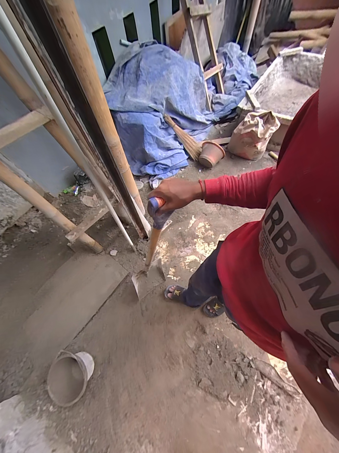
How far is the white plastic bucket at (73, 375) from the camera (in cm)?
99.4
